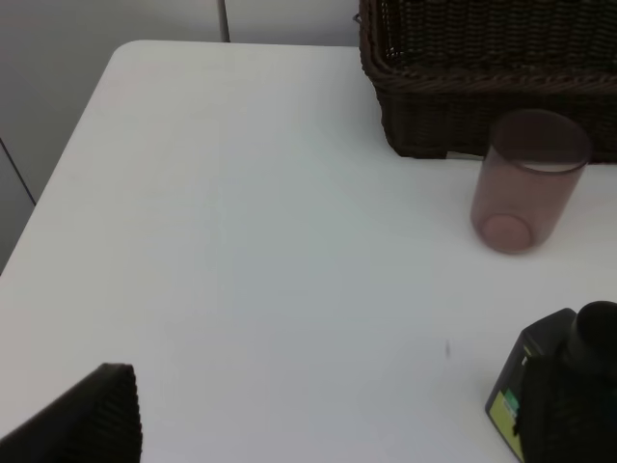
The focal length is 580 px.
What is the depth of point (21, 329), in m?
0.41
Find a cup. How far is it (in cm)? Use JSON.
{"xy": [525, 183], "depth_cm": 39.4}
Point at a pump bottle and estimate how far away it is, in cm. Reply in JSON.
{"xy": [547, 338], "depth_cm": 29.9}
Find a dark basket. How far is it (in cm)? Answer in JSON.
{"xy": [491, 76], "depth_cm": 45.0}
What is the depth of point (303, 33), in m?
0.67
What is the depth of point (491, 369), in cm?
39.6
